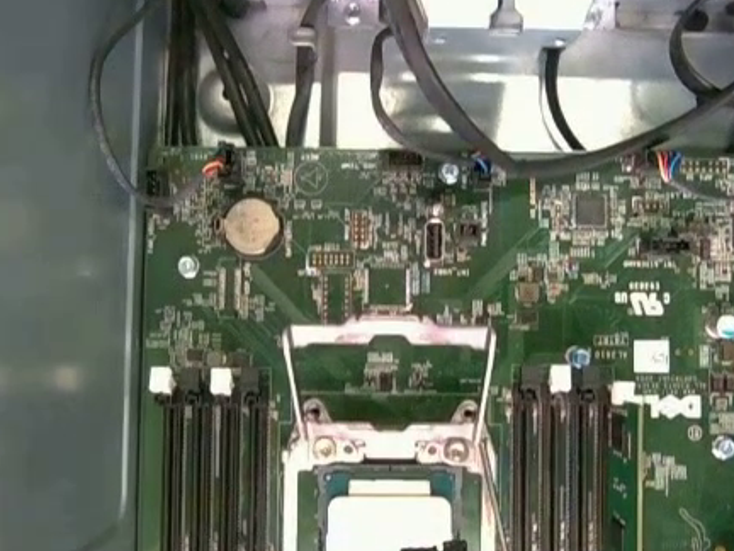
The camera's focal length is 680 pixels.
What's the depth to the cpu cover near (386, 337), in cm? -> Depth: 24.3 centimeters.
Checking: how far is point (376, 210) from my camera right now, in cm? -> Roughly 24.8 centimeters from the viewpoint.
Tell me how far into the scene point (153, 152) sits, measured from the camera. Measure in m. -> About 0.252 meters.
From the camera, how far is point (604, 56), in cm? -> Point (604, 56) sits about 26.2 centimeters away.
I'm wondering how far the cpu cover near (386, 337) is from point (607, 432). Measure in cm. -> Somewhere around 8.4 centimeters.
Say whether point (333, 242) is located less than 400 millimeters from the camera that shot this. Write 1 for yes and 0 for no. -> 1
